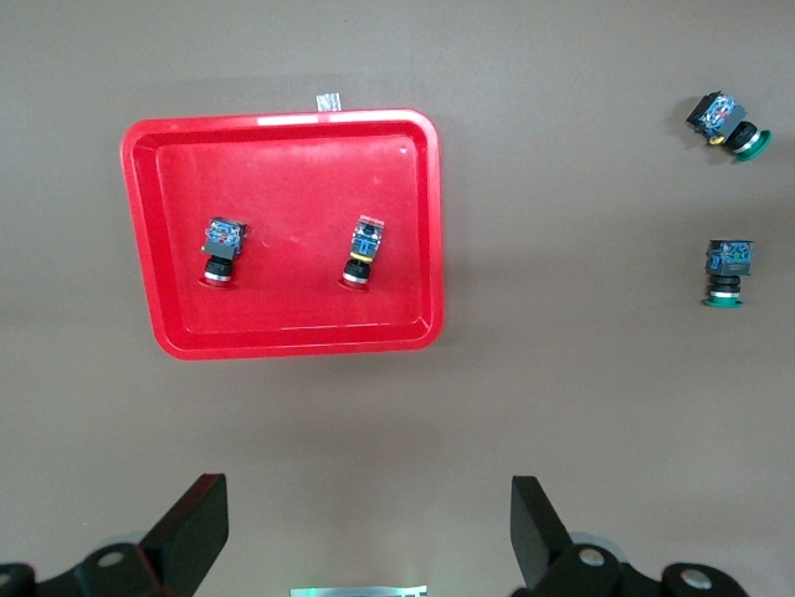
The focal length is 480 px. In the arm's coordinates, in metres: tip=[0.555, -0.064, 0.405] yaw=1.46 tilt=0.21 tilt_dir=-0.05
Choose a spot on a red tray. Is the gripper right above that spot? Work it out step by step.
Red tray: at (296, 177)
Going straight down, the gripper lands at: (387, 255)
Offset right in the image ≈ -0.099 m
Offset up in the image ≈ 0.090 m
Image right, in the arm's axes = (cos(yaw), sin(yaw)) = (cos(1.46), sin(1.46)) = (0.111, 0.994)
Image up, in the arm's axes = (-sin(yaw), cos(yaw)) = (-0.994, 0.111)
Move = offset right · image right + offset up · image up = -0.099 · (0.111, 0.994) + 0.090 · (-0.994, 0.111) = (-0.100, -0.088) m
Target = tip + move = (0.555, -0.064) + (-0.100, -0.088) = (0.455, -0.152) m
Distance to move = √((-0.100)² + (-0.088)²) = 0.133 m
Lined up (within 0.02 m)? 0.133 ≥ 0.02, so no
